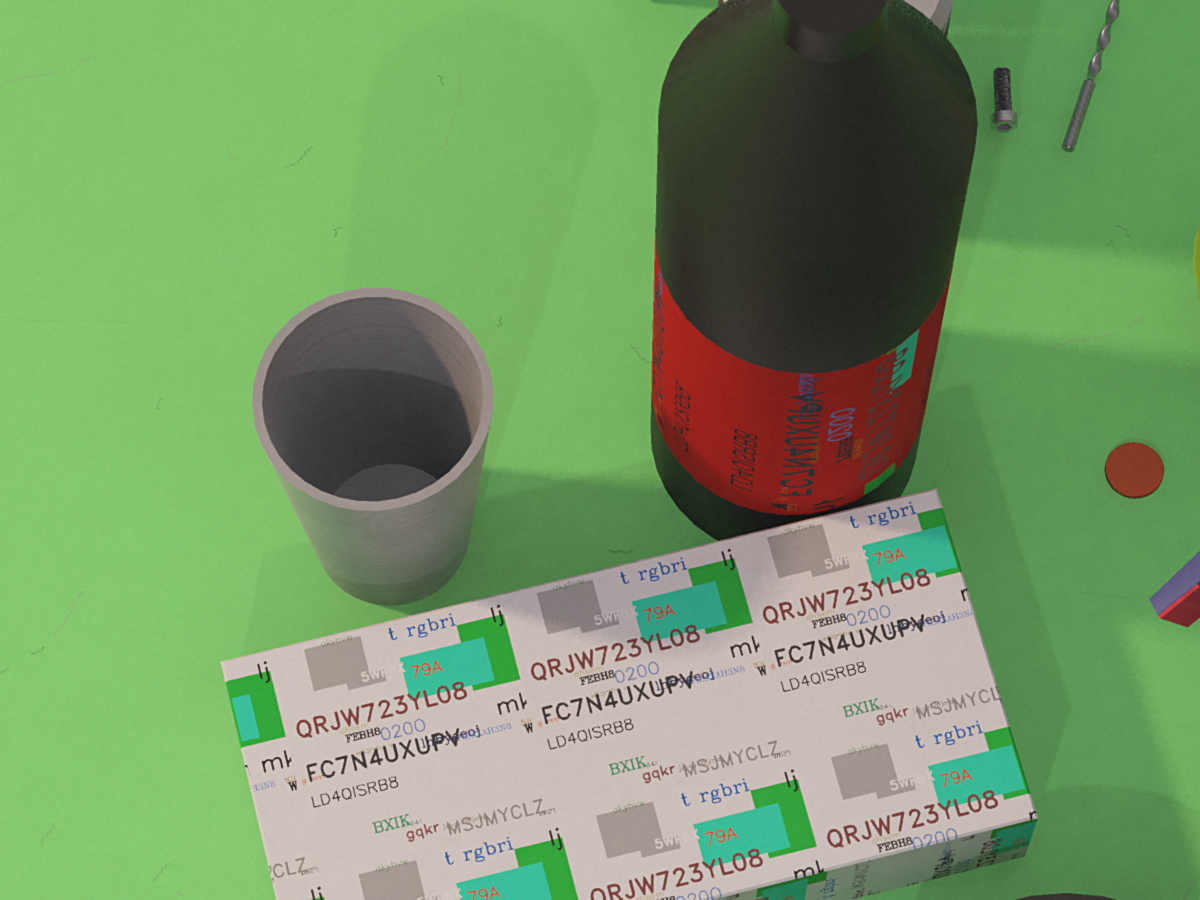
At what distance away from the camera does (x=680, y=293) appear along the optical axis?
1.171m

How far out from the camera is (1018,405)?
4.389ft

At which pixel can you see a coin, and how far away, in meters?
[1134, 470], 1.327 meters

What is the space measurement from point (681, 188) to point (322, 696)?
9.19 inches

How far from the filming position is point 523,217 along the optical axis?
1363mm

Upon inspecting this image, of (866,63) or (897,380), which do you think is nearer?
(866,63)

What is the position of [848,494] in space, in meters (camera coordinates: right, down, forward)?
(0.078, 0.014, 1.275)

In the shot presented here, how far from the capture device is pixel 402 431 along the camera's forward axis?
130.5 centimetres

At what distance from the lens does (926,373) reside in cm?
123.5

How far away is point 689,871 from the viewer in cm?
123.4

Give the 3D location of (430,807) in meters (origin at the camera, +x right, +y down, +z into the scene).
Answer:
(-0.052, 0.109, 1.241)

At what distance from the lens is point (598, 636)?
1262 mm

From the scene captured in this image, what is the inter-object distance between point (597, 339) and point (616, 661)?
0.135 m

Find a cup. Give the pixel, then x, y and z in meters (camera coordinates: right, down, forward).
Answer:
[378,436], at (-0.071, -0.004, 1.308)

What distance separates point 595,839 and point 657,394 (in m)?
0.142

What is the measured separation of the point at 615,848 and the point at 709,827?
29 millimetres

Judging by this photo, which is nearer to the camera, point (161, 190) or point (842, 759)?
point (842, 759)

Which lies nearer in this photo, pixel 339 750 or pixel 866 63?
pixel 866 63

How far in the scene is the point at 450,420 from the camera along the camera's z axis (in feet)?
4.193
